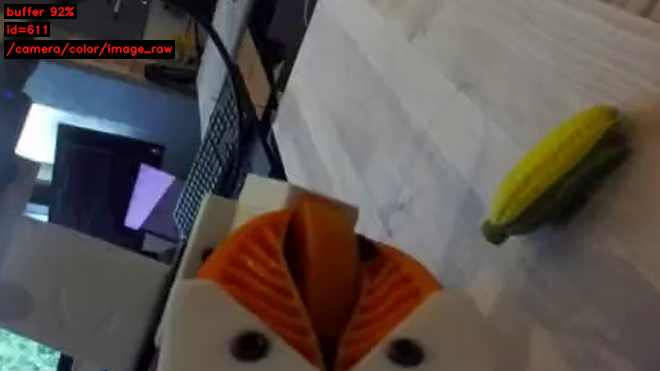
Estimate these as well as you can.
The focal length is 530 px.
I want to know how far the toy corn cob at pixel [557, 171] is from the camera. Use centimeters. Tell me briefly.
Close to 26.7 cm.

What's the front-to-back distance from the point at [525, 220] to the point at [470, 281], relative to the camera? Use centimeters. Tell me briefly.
Roughly 6.4 cm farther from the camera.

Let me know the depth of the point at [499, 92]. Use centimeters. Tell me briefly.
Approximately 36.2 cm.

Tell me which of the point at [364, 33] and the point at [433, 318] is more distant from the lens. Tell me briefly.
The point at [364, 33], I'd say.

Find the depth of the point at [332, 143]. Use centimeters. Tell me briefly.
62.6 cm, roughly.

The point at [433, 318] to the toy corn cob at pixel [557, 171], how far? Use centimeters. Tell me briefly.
Around 15.2 cm, point to point.

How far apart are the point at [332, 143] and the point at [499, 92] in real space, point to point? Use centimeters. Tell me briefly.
Just about 28.6 cm.

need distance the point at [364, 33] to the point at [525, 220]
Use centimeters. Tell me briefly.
Around 38.0 cm, point to point.

